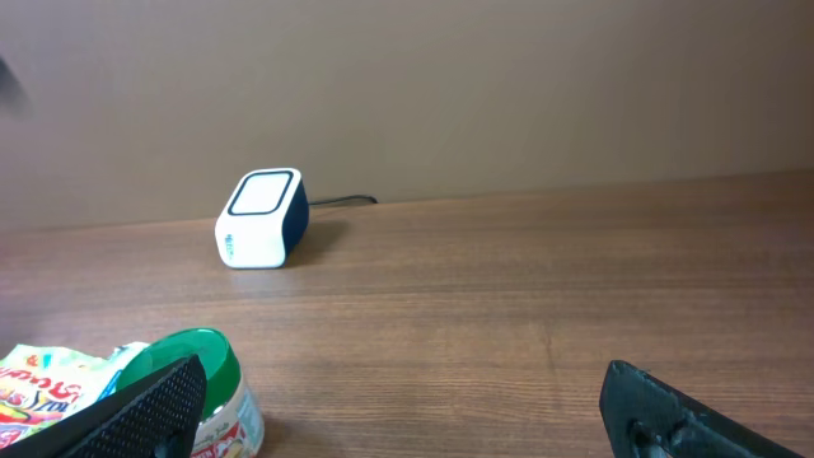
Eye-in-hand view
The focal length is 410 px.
1. right shift needed to reach the jar at x=230, y=426?
A) Yes
B) No
B) No
2. Tell me how far the end effector's fingertips are from the packet at x=55, y=379.
A) 55.0 cm
B) 37.6 cm
B) 37.6 cm
3. Still short of the jar at x=230, y=426 after the jaws advance 5 cm straight ahead?
A) Yes
B) No
A) Yes
